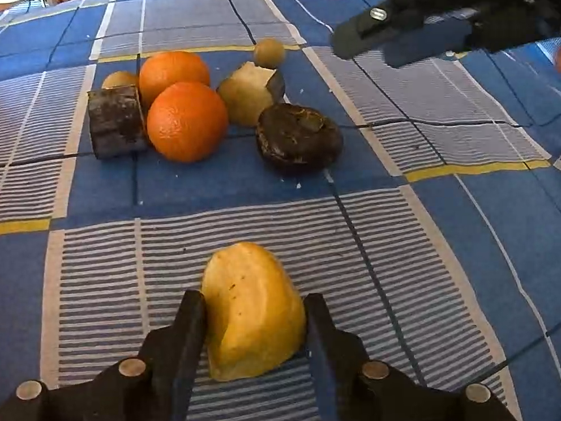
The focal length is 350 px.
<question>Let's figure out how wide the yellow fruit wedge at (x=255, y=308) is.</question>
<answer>about 3.0 centimetres</answer>
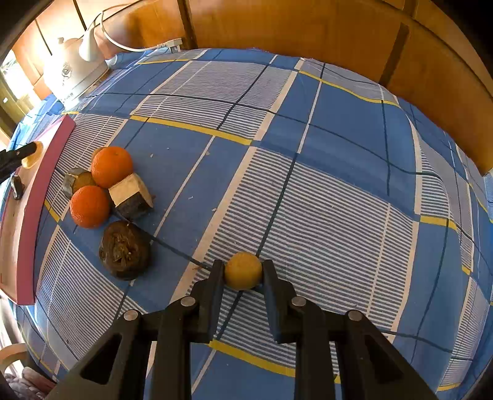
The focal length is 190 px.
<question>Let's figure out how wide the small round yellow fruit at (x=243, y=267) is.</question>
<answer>about 2.2 centimetres</answer>
